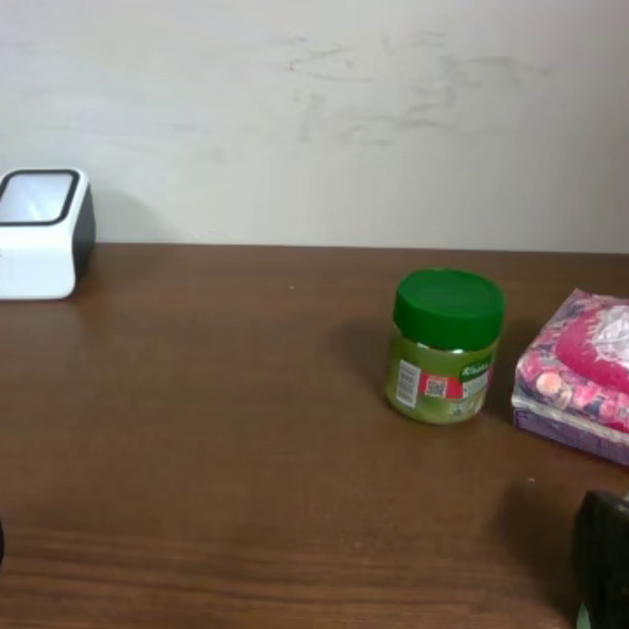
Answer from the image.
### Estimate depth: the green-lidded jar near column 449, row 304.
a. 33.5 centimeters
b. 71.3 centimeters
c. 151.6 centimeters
a. 33.5 centimeters

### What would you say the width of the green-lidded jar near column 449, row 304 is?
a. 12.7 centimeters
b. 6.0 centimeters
b. 6.0 centimeters

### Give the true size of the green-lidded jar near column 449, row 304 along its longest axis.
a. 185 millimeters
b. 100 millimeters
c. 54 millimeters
b. 100 millimeters

